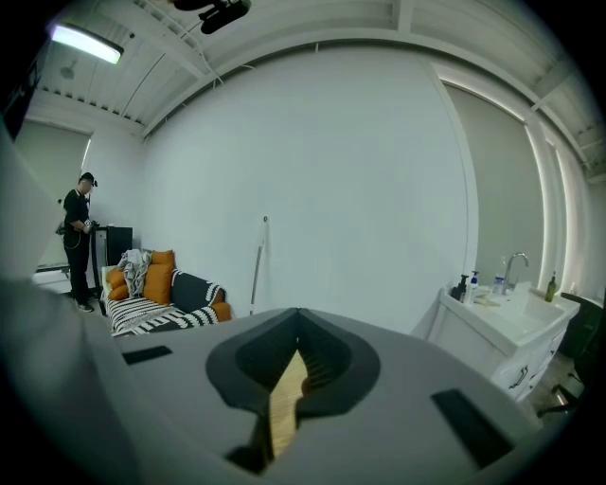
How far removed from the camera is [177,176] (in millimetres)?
1047

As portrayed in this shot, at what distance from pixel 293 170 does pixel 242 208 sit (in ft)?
1.244

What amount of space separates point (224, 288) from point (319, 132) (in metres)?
1.160

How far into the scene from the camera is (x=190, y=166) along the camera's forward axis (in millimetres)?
985

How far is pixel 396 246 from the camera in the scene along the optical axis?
617 millimetres

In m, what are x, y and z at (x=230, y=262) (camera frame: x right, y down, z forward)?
(-0.479, 0.144, 0.877)

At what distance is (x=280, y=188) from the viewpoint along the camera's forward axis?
30.05 inches

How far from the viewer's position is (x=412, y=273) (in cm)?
59.6

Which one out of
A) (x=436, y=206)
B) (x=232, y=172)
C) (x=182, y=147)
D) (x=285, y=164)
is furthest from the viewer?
(x=182, y=147)

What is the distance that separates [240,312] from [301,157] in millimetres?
1045

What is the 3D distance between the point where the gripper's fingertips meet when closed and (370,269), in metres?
0.646

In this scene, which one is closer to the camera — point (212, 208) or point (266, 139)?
point (266, 139)

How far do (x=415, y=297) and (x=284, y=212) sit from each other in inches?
32.26

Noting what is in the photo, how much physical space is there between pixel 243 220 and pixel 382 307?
3.007 feet

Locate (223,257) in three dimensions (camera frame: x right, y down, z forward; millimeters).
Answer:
(-536, 109, 891)

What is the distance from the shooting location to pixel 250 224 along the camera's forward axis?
82.4cm

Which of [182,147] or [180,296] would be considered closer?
[180,296]

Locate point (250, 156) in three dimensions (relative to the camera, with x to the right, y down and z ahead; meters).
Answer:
(-0.339, -0.539, 0.811)

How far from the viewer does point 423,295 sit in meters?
0.578

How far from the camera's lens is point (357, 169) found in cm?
65.0

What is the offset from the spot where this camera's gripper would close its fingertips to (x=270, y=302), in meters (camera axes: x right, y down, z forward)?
(-0.192, 0.317, 0.704)

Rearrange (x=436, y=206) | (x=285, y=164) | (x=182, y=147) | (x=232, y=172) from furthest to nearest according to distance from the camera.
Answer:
(x=182, y=147) → (x=232, y=172) → (x=285, y=164) → (x=436, y=206)

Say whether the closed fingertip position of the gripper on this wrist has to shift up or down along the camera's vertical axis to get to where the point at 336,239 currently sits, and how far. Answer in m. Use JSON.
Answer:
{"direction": "up", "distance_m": 0.062}

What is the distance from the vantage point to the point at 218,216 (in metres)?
0.893

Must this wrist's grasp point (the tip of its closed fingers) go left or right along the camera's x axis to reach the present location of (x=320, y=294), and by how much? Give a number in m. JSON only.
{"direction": "right", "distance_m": 0.096}

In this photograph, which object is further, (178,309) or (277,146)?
(178,309)

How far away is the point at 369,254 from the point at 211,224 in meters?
1.021
